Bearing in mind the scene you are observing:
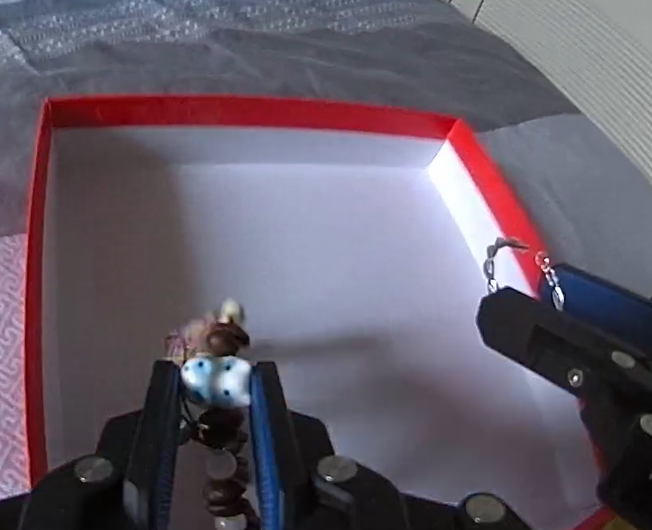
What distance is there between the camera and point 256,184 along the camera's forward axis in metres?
0.222

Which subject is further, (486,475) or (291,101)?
(291,101)

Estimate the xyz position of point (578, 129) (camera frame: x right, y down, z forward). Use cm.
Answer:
(24.6, -12.2, 40.9)

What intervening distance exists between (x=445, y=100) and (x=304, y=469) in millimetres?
323

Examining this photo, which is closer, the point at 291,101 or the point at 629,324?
the point at 629,324

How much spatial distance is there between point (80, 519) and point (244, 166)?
0.186 metres

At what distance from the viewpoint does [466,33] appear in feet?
1.509

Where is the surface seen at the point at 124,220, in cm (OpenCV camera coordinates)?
(-8.2, -1.8, 18.7)

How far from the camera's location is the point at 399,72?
356 millimetres

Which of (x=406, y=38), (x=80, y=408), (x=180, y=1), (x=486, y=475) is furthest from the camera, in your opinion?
(x=406, y=38)

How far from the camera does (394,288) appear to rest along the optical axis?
219 mm

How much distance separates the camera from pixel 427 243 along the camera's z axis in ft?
0.792

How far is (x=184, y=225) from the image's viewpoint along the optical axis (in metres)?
0.197

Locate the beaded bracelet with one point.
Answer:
(218, 380)

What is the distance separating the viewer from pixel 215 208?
0.207 metres

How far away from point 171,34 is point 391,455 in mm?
289

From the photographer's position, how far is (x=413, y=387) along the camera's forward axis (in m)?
0.194

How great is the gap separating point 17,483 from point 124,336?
65 millimetres
